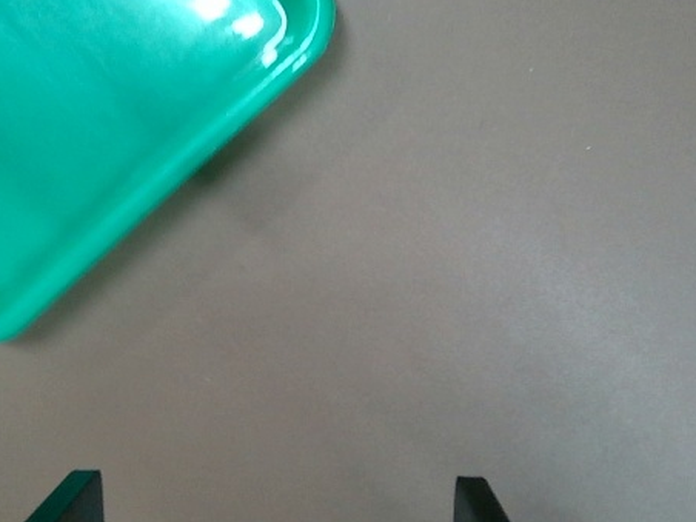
**Question:** Guess how far pixel 6,493 is from the lens. (in centimeters) Reply in plain English.
**Answer:** 33.7 cm, roughly.

**Question:** How far away from the viewer does pixel 202,518 sit (centimeters)? Reply in plain English.
**Answer:** 34.2 cm, roughly.

**Question:** Would pixel 213,290 be more than 60 cm from the camera in this shot?
**Answer:** No

